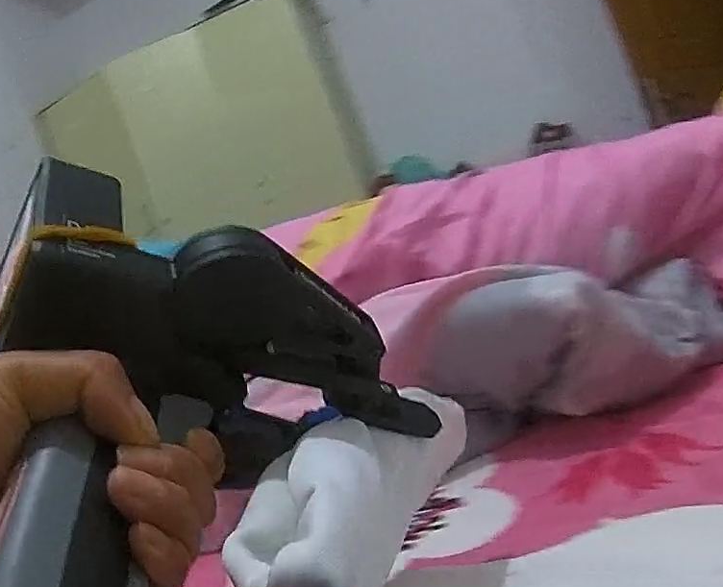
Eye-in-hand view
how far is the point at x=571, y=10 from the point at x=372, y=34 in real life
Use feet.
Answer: 2.5 feet.
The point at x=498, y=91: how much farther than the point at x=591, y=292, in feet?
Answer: 6.6 feet.
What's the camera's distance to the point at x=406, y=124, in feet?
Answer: 8.7 feet.
